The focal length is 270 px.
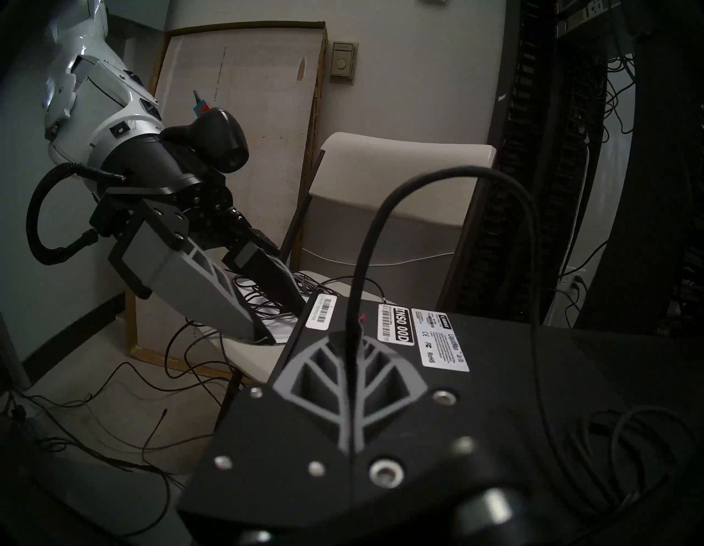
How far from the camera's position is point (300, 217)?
778 millimetres

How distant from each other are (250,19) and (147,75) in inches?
18.59

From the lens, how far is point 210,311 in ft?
0.418

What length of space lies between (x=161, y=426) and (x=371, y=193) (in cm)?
93.1

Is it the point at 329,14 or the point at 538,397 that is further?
the point at 329,14

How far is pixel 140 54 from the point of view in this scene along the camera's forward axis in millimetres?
837

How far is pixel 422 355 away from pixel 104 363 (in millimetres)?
1214

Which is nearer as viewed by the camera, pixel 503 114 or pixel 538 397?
pixel 538 397

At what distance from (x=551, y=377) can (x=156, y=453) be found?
923 millimetres

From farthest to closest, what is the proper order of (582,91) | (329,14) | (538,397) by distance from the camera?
(329,14), (582,91), (538,397)

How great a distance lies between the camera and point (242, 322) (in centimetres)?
13.3

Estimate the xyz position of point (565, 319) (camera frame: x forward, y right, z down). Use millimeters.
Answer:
(1046, 947, 233)

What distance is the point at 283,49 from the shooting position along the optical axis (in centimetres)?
77.9

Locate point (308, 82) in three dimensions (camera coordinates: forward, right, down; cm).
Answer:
(78.9, -12.7, -57.6)

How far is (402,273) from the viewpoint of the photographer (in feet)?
3.592

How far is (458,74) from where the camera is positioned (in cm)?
82.8

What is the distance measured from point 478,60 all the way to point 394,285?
881 mm

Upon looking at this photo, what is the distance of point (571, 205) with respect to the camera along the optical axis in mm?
810

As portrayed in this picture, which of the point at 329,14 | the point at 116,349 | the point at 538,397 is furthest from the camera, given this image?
the point at 116,349

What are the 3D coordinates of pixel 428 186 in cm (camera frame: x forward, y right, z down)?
(65.5, 19.9, -19.8)

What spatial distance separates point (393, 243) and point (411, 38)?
0.733 meters

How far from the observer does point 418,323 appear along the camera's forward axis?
0.669 ft

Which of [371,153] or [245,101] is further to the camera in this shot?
[245,101]
